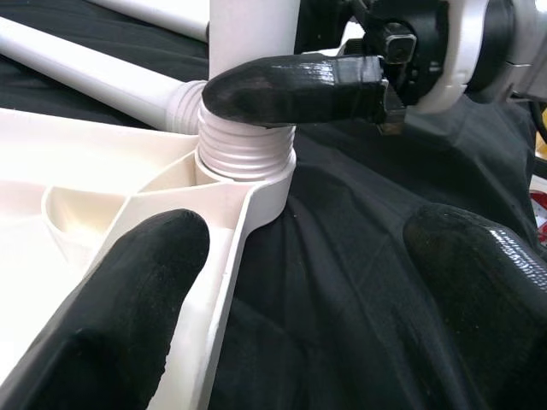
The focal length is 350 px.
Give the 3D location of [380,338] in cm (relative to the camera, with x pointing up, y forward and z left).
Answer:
(-6.5, 17.0, -5.1)

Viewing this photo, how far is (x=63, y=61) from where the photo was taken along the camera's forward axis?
0.264 meters

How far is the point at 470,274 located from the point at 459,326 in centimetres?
1.3

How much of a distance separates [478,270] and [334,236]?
0.144m

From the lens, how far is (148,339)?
0.063 metres

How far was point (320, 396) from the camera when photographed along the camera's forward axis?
147 mm

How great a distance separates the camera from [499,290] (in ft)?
0.210

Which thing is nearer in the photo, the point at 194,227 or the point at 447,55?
the point at 194,227

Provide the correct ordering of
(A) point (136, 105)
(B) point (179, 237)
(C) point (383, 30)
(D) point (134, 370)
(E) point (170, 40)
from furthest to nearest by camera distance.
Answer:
(E) point (170, 40), (A) point (136, 105), (C) point (383, 30), (B) point (179, 237), (D) point (134, 370)

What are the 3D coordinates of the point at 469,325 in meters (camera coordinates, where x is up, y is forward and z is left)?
(-0.025, 0.073, -0.040)

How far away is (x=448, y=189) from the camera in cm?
26.1

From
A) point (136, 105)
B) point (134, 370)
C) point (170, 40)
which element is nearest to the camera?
point (134, 370)

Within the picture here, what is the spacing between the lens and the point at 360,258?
0.203 meters

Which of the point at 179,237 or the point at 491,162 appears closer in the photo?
the point at 179,237

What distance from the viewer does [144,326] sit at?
0.062 meters

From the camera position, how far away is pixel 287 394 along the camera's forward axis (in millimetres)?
145

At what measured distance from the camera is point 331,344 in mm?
164

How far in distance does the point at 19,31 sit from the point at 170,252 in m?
0.322

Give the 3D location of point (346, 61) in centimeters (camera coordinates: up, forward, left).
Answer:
(5.6, 13.5, -2.7)

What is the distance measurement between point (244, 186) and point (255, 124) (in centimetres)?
3.4

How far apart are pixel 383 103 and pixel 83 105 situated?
0.797 ft

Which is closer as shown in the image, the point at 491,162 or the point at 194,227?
the point at 194,227

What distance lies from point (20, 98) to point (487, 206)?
37.2 centimetres
